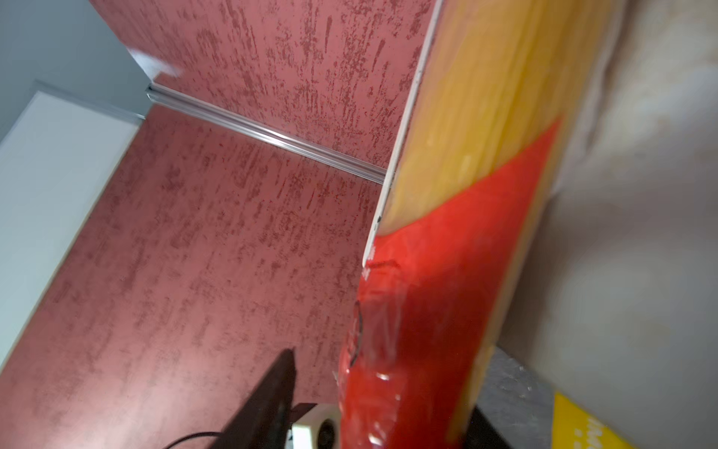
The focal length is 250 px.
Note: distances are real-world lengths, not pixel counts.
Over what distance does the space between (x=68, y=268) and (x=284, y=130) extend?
1.937ft

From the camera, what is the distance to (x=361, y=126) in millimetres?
607

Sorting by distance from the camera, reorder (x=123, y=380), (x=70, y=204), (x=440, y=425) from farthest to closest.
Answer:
1. (x=70, y=204)
2. (x=123, y=380)
3. (x=440, y=425)

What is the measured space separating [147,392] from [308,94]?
2.336ft

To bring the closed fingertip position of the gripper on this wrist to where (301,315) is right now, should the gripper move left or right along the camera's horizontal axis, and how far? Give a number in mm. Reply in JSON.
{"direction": "left", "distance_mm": 137}

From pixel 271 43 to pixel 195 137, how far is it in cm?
39.5

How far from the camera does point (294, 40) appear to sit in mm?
439

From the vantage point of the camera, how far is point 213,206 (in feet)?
2.209

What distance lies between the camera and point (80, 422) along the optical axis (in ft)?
1.722

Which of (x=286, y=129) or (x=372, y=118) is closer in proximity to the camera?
(x=372, y=118)

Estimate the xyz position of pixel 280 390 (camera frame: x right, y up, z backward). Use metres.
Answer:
(-0.021, -0.045, -0.072)

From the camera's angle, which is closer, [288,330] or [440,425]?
[440,425]

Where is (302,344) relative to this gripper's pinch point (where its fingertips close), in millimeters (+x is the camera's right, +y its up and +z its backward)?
(-133, -244, -546)

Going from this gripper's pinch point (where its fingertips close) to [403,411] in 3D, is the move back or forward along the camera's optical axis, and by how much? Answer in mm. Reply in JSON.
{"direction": "back", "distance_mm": 35}

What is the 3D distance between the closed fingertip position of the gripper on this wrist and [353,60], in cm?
46.7

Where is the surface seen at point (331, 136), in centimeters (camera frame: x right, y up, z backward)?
(-6.2, 21.1, -68.4)

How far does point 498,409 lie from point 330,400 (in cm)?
37.6

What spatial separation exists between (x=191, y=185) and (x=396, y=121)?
555 millimetres

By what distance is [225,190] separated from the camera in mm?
689

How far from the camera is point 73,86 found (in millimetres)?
678

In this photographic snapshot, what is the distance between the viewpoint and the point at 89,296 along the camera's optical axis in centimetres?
57.6

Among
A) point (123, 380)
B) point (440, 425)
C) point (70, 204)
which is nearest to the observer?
point (440, 425)

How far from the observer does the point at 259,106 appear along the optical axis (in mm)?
645

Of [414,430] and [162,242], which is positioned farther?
[162,242]

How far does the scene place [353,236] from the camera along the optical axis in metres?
0.730

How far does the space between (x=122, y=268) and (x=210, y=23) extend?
1.801 feet

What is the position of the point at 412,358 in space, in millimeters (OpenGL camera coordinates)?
(14, -31, -61)
